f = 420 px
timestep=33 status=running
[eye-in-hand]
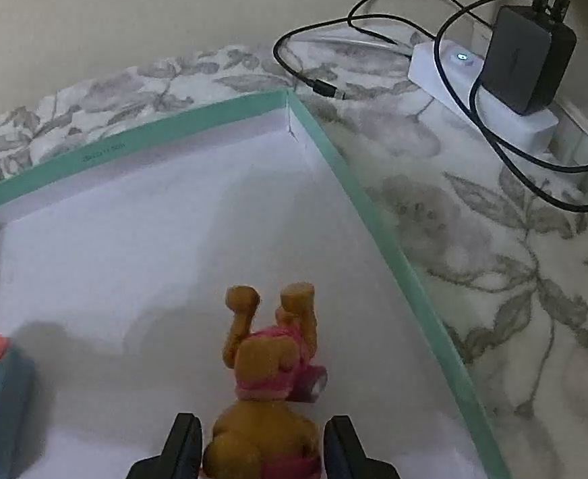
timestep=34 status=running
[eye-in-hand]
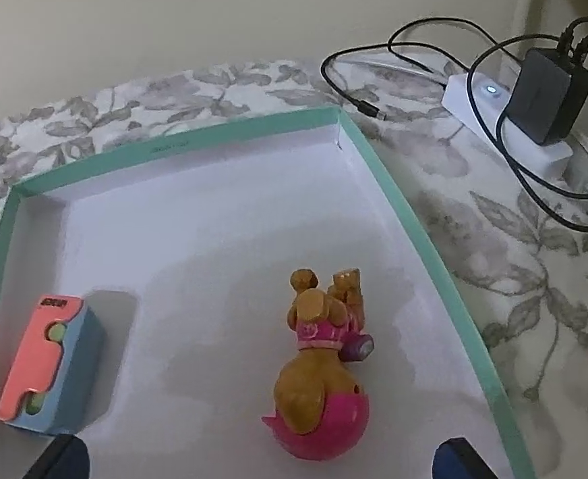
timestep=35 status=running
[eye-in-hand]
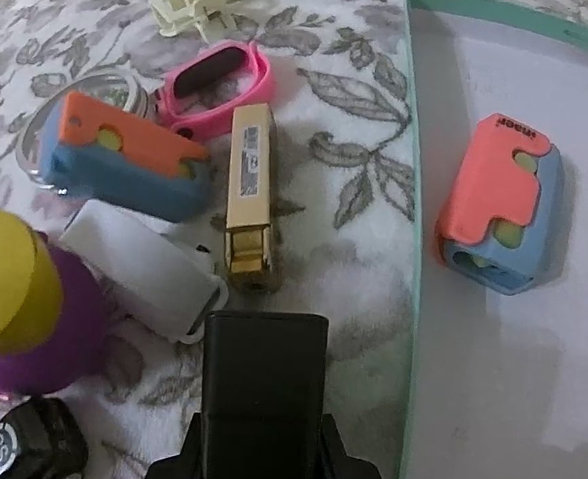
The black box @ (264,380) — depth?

0.088 meters

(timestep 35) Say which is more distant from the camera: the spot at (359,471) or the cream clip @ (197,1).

the cream clip @ (197,1)

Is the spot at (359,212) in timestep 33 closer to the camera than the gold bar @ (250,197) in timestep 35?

no

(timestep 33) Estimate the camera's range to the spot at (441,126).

0.262 meters

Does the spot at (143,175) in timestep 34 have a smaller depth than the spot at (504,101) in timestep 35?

no

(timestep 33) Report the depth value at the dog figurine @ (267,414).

0.109 meters

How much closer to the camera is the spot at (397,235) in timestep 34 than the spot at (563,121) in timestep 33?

0.073 meters

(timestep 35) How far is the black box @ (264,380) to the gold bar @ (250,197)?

0.073 meters

